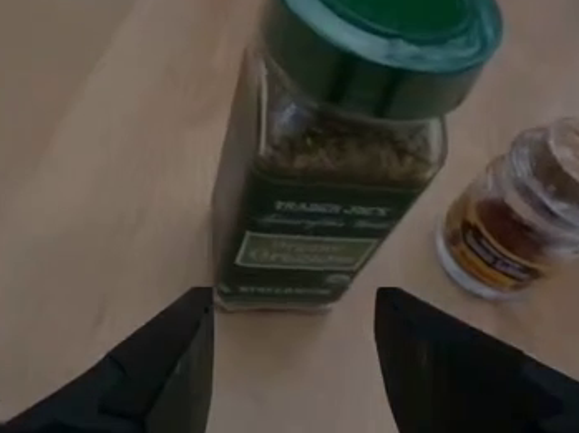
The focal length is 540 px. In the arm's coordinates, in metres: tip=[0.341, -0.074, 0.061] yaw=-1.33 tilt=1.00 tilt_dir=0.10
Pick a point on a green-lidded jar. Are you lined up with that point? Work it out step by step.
Green-lidded jar: at (379, 37)
Going straight down, the gripper lands at: (240, 399)
Error right in the image ≈ -0.001 m
Error up in the image ≈ 0.023 m
Image right, in the arm's axes = (cos(yaw), sin(yaw)) = (cos(-1.33), sin(-1.33)) = (0.238, -0.971)
Image up, in the arm's axes = (-sin(yaw), cos(yaw)) = (0.971, 0.238)
Move = error right * image right + error up * image up = -0.001 * (0.238, -0.971) + 0.023 * (0.971, 0.238) = (0.022, 0.006) m
Target = tip + move = (0.341, -0.074) + (0.022, 0.006) = (0.363, -0.068) m
Length of the move = sqrt(0.022^2 + 0.006^2) = 0.023 m
Lined up (within 0.02 m)? 0.023 >= 0.02, so no
